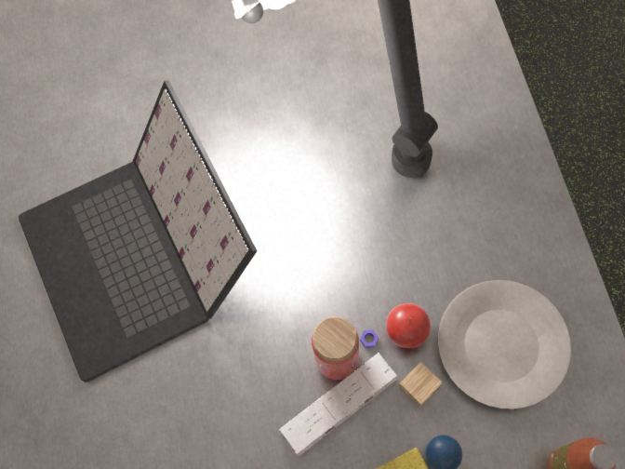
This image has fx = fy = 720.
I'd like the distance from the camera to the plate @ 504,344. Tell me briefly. About 44.4 inches.
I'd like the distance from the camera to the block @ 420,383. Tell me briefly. About 43.1 inches.
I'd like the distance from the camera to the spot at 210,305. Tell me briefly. About 45.2 inches.
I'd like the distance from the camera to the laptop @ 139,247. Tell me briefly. About 48.0 inches.
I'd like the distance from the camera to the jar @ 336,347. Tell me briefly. About 39.7 inches.
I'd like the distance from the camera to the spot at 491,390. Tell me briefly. About 43.2 inches.
